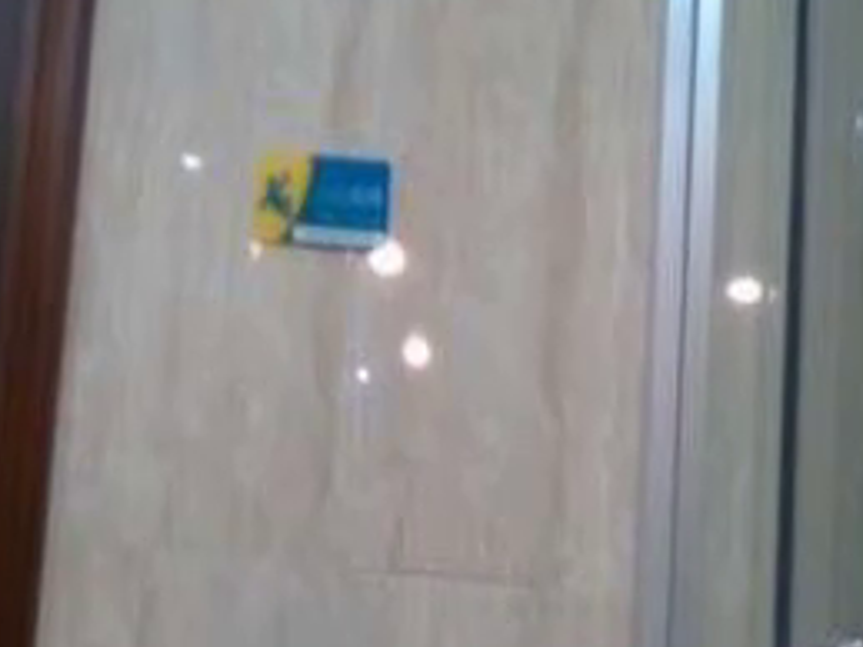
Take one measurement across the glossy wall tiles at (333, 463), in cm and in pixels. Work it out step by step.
Actual size ≈ 50.0 cm
Edge pixels: (58, 440), (639, 489)
Size in pixels = √((639 − 58)² + (489 − 440)²) = 583 px
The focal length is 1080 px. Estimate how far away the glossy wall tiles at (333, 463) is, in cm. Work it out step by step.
Depth = focal length × actual size / size in pixels = 1080 × 50.0 / 583 = 92.6 cm
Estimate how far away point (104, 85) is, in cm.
96.0
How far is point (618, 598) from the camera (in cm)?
89.2
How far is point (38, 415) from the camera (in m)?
0.921
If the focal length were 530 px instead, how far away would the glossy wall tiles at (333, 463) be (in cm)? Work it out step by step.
Depth = focal length × actual size / size in pixels = 530 × 50.0 / 583 = 45.5 cm
